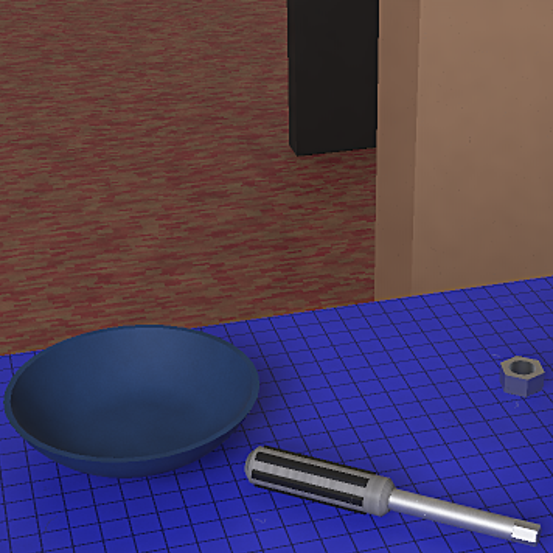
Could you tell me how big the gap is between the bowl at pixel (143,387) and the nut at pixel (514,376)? 12.1 cm
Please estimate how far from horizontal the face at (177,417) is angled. 0°
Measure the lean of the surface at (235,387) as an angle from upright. 38°
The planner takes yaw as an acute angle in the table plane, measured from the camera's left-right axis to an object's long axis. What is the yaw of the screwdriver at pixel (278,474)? 25°
